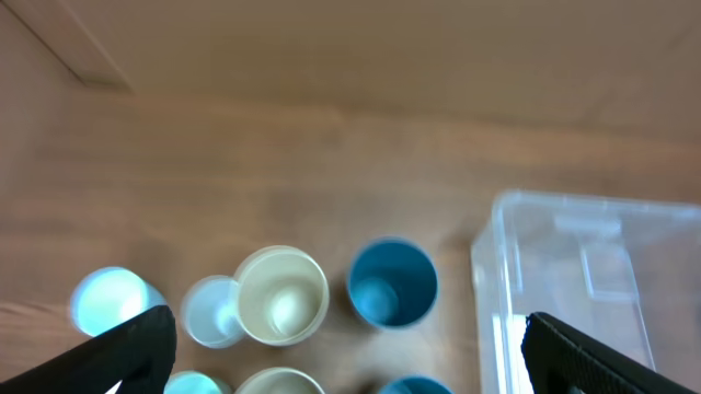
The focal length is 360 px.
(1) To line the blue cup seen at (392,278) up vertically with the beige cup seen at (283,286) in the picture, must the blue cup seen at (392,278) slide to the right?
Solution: No
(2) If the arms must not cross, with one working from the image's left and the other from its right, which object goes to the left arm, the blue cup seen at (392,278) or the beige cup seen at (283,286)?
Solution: The beige cup
